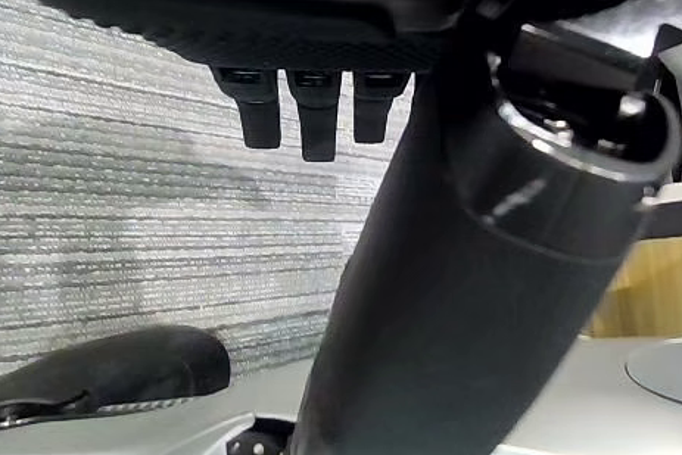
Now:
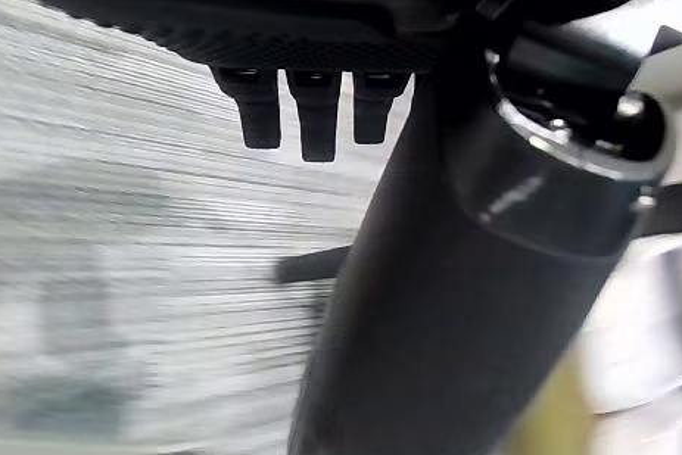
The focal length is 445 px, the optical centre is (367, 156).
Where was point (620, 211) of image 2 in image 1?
on the gripper
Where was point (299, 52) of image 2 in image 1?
on the gripper
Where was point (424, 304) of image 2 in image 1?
on the gripper
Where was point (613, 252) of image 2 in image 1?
on the gripper
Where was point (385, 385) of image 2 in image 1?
on the gripper
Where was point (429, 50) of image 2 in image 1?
on the gripper
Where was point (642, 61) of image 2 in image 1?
on the gripper
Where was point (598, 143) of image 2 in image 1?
on the gripper
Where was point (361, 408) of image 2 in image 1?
on the gripper
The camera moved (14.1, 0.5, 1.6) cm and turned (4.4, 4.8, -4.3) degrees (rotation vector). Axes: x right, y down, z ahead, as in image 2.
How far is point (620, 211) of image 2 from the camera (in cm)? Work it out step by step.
Same point in image 1: it moves with the camera, so can't triangulate
Estimated depth ≈ 5.8 cm
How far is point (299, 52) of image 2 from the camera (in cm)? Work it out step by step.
Same point in image 1: it moves with the camera, so can't triangulate
Estimated depth ≈ 7.4 cm
